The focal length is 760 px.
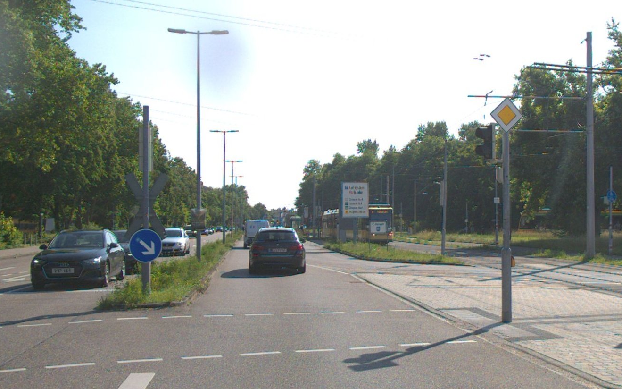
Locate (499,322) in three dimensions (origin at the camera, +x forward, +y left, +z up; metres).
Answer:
(11.98, -3.01, -1.95)

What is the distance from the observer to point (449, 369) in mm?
7939

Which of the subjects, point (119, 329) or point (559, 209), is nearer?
point (119, 329)

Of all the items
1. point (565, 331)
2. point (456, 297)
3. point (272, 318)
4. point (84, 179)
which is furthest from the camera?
point (84, 179)

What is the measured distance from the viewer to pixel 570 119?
55.0 m

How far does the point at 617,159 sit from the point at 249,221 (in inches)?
1073

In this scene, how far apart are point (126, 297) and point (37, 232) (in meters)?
64.8

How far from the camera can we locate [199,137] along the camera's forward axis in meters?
30.1

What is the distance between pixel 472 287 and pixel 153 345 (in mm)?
11239

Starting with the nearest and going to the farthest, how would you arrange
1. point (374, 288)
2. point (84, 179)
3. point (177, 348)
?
point (177, 348)
point (374, 288)
point (84, 179)

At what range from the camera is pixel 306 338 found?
10222 millimetres

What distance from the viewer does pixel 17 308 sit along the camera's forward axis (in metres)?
14.3

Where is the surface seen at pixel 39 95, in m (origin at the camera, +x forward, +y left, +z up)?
(52.90, 18.24, 6.35)

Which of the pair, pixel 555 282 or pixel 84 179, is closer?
pixel 555 282

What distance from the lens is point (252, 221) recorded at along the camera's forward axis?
55.2m

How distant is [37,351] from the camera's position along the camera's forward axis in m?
9.30

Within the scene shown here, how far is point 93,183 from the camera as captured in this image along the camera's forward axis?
7749 cm

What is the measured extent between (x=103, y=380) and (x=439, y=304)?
28.2 feet

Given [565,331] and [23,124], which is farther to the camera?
[23,124]

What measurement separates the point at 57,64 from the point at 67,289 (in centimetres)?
3281

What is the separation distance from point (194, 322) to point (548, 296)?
869cm

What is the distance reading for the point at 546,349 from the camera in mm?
9181

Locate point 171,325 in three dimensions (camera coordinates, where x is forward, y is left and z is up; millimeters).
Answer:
(11474, 2074, -1858)
